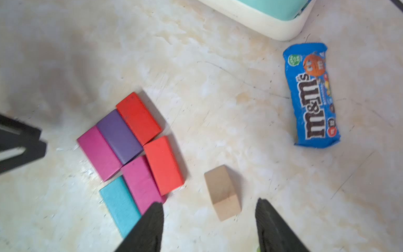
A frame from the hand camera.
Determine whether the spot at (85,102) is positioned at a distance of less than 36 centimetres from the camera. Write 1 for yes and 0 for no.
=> 1
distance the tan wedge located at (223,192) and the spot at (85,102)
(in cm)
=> Around 21.0 centimetres
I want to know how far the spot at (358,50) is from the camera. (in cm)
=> Around 24.4 centimetres
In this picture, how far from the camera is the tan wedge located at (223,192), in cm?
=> Around 20.9 centimetres
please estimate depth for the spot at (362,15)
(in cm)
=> Around 24.8 centimetres
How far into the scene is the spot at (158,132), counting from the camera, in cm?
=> Around 22.4 centimetres
